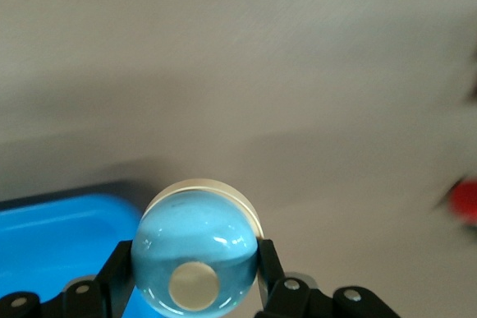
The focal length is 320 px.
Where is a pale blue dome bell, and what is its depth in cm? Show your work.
Pixel: (194, 245)
Edge pixels: (133, 240), (257, 260)
Size in pixels = √((257 − 133)² + (260 − 240)²) = 126 px
True size ≈ 5.3 cm
Depth = focal length × true size ÷ size in pixels = 320 × 5.3 ÷ 126 = 13.5 cm
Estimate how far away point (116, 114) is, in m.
0.240
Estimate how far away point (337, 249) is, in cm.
28.9
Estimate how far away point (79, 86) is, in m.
0.232
